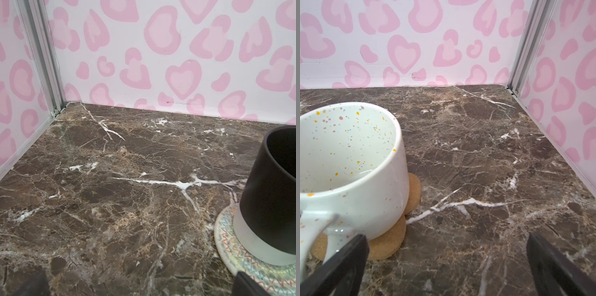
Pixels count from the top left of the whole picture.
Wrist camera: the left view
Which way, and how far, should the hand shift sideways to be centered on the white coaster @ [282, 280]? Right 5.4 inches
What forward distance along the tool axis separates the fingertips from the white coaster @ [282, 280]? 2.3 inches
